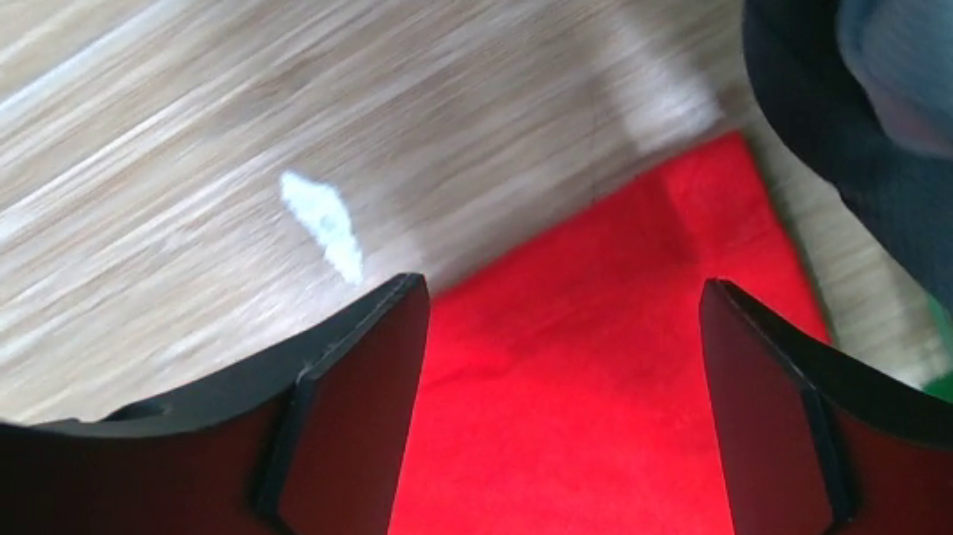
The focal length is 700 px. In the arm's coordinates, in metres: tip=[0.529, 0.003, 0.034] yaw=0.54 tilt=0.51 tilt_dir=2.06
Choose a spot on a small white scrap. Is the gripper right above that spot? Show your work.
Small white scrap: pixel (313, 201)
Going straight down, the gripper lands at: (558, 268)
Gap right in the picture ≈ -0.054 m
Gap up in the picture ≈ 0.017 m
Picture right, in the arm's axes = (cos(yaw), sin(yaw)) = (cos(0.54), sin(0.54)) = (0.858, 0.514)
Picture up, in the arm's axes = (-sin(yaw), cos(yaw)) = (-0.514, 0.858)
Move = gap right * picture right + gap up * picture up = -0.054 * (0.858, 0.514) + 0.017 * (-0.514, 0.858) = (-0.055, -0.013) m
New position = tip + move = (0.529, 0.003) + (-0.055, -0.013) = (0.474, -0.010) m
Length of the move = sqrt((-0.055)^2 + (-0.013)^2) = 0.057 m
Lined up (within 0.02 m)? 0.057 >= 0.02, so no
